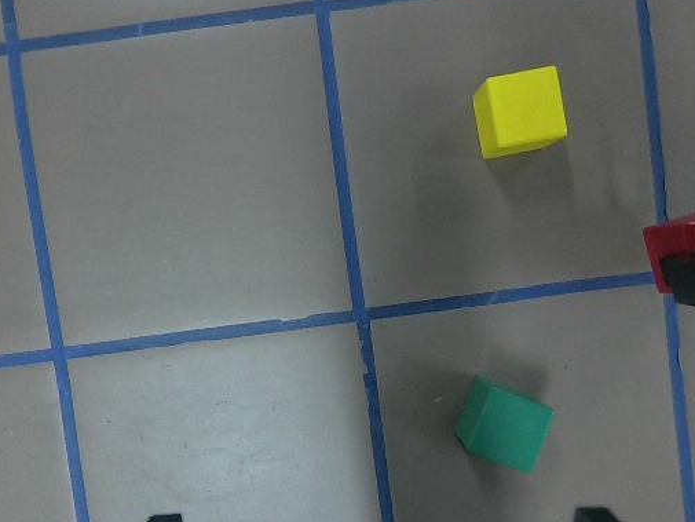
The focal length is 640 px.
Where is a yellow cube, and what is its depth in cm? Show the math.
Pixel: (518, 106)
Edges: (477, 120), (562, 104)
Size in the image = √((562 - 477)² + (120 - 104)²) = 86 px
Actual size ≈ 6.0 cm
Depth = focal length × actual size / size in the image = 640 × 6.0 / 86 = 44.7 cm
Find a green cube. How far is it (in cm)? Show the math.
Pixel: (503, 427)
Edges: (464, 410), (544, 439)
Size in the image = √((544 - 464)² + (439 - 410)²) = 85 px
Actual size ≈ 6.0 cm
Depth = focal length × actual size / size in the image = 640 × 6.0 / 85 = 45.2 cm
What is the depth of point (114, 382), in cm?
50.3
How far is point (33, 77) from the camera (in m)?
0.492
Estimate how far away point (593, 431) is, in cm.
50.6
